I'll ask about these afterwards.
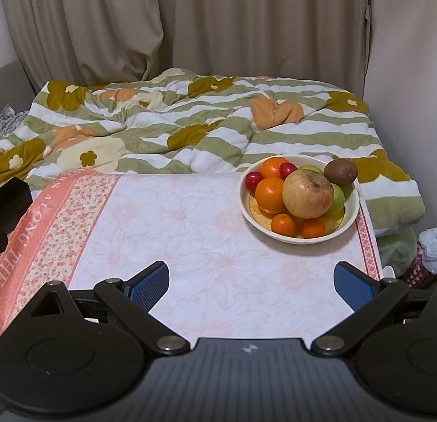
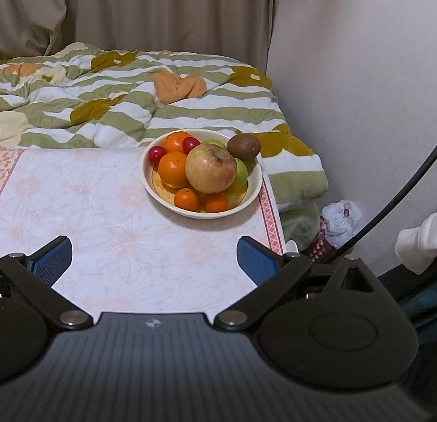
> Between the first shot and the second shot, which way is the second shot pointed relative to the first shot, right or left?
right
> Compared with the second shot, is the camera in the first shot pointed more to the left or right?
left
